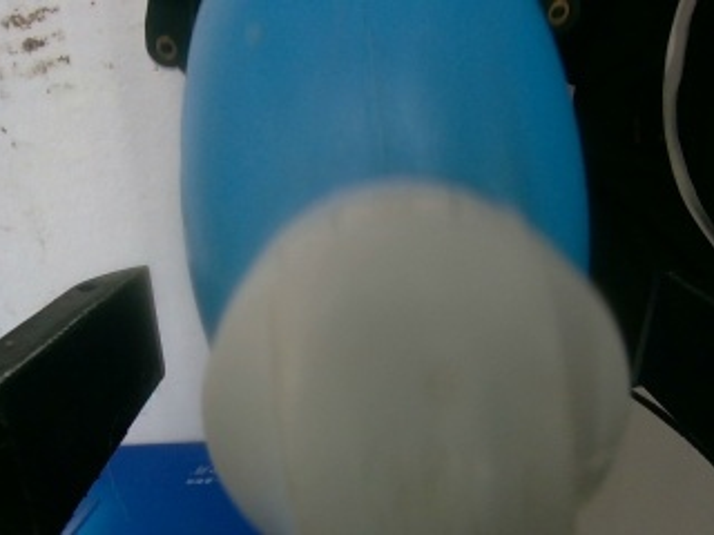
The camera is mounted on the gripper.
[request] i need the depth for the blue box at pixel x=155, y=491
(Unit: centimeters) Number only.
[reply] 24.3
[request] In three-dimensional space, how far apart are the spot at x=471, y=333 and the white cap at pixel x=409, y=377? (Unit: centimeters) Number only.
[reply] 1.0
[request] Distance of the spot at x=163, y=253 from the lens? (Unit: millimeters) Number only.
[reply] 254
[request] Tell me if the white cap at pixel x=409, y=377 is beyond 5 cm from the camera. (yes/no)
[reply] yes
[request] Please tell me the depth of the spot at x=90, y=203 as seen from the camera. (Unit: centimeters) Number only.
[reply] 24.7
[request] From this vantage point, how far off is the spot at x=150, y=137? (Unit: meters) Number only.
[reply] 0.239
